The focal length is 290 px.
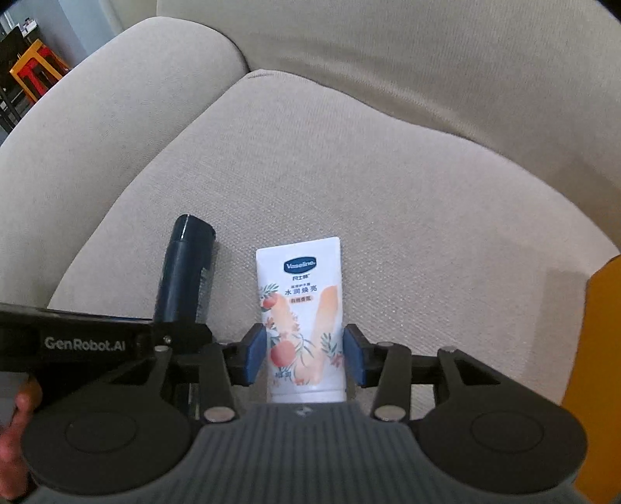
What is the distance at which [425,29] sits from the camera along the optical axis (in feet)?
0.641

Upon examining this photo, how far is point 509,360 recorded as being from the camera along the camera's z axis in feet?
0.422

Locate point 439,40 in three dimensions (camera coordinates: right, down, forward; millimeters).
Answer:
(138, -221, 196)

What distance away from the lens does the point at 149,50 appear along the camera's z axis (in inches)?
9.83

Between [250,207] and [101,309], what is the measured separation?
13.5cm

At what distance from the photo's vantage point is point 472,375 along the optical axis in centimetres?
7.2

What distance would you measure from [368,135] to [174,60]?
0.864ft

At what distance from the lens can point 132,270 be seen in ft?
0.601

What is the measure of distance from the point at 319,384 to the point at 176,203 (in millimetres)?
164

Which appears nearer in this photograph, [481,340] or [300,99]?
[481,340]

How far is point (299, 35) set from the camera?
0.266m

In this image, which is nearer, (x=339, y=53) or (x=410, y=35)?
(x=410, y=35)

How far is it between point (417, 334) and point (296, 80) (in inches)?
10.35

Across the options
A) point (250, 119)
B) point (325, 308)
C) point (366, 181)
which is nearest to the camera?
point (325, 308)

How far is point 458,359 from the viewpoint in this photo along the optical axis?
0.258ft

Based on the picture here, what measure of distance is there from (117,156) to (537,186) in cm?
39.3

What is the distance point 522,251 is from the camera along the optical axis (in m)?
0.153

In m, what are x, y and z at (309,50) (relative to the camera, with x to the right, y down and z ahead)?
(0.011, -0.252, 0.274)

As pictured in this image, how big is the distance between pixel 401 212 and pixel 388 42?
0.675 feet

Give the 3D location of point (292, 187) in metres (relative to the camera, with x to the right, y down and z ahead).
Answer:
(-0.006, -0.051, 0.192)

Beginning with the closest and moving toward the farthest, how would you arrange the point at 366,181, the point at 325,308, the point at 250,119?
1. the point at 325,308
2. the point at 366,181
3. the point at 250,119

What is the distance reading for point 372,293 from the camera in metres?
0.155

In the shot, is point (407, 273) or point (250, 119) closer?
point (407, 273)
